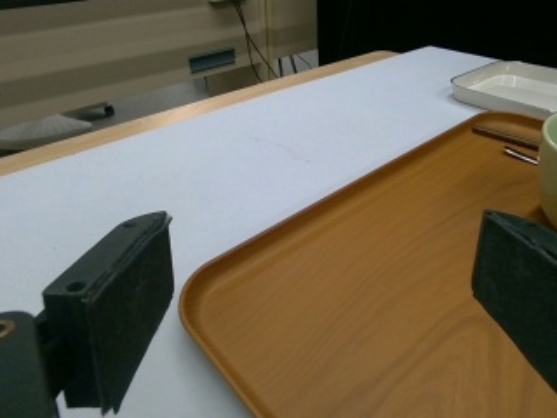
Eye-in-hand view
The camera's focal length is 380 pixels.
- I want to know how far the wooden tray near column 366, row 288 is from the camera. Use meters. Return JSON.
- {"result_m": 0.213}
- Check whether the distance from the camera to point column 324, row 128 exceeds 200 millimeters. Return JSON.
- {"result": true}
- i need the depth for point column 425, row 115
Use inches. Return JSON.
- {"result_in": 16.3}
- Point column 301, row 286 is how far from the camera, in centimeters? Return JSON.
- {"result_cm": 21.7}
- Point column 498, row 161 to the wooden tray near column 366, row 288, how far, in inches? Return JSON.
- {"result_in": 7.8}
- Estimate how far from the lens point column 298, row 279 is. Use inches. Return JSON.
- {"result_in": 8.7}
